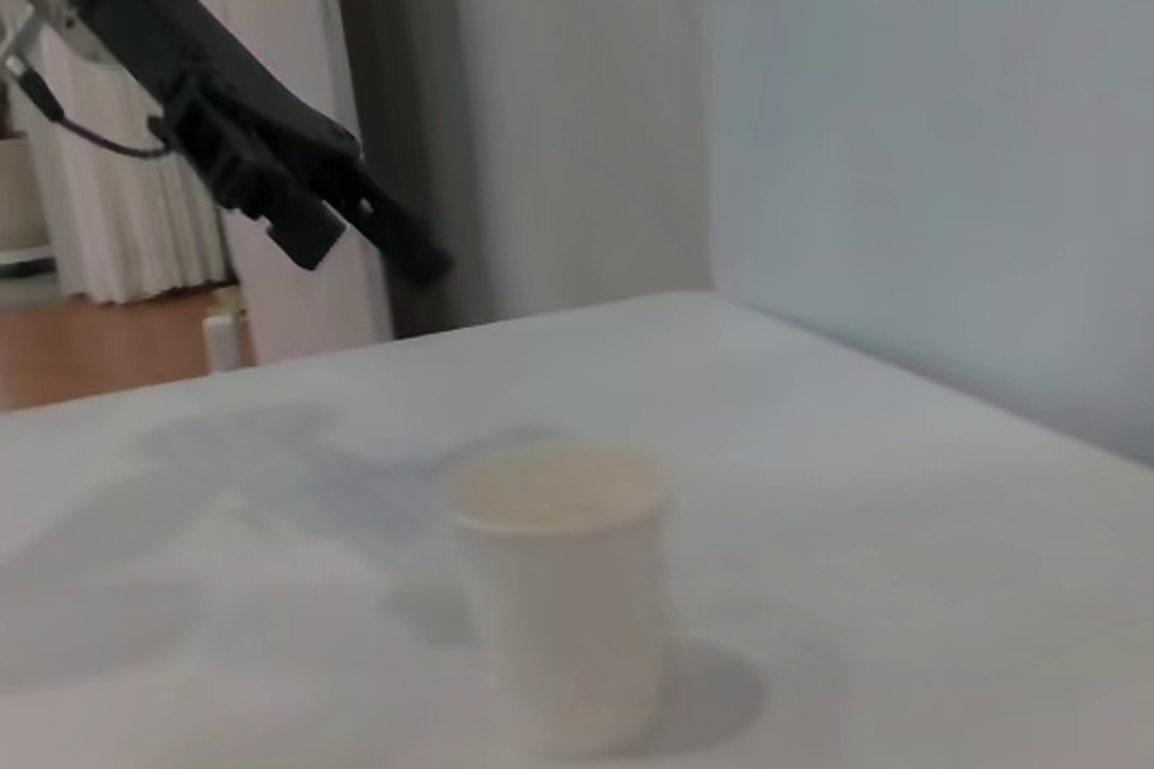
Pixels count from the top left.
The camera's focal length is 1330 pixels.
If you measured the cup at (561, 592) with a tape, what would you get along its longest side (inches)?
4.0in
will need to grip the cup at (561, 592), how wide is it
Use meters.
0.061m
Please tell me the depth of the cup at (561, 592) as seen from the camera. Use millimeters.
393mm
